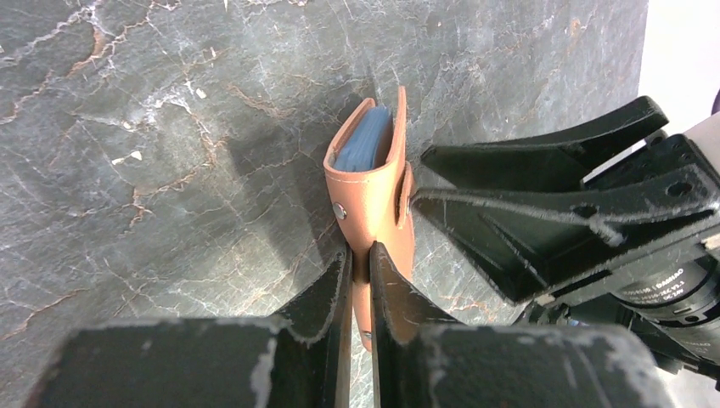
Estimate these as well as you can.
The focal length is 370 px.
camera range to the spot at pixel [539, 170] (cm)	21
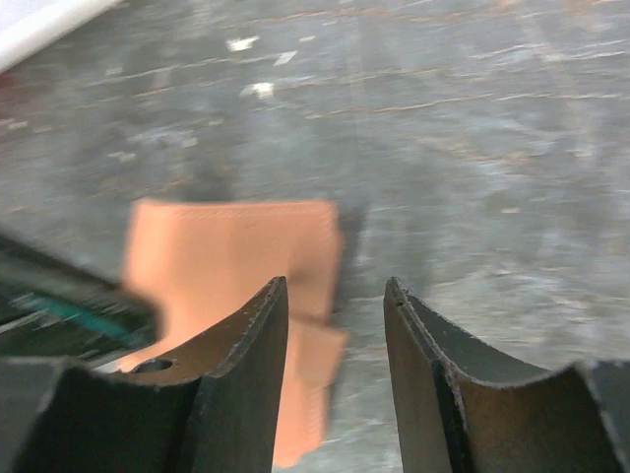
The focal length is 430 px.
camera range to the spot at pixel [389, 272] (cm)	18
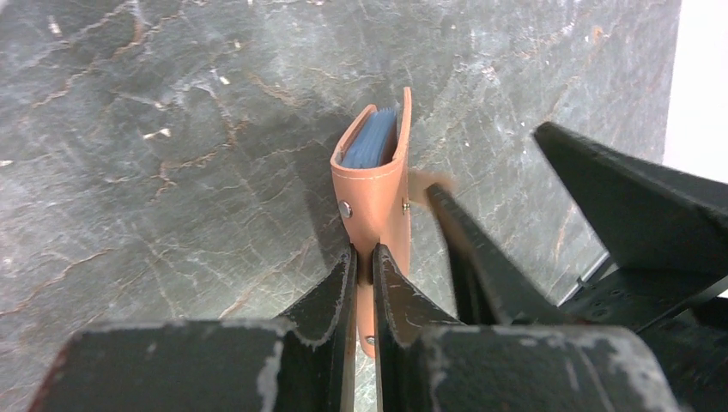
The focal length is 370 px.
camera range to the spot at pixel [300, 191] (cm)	18
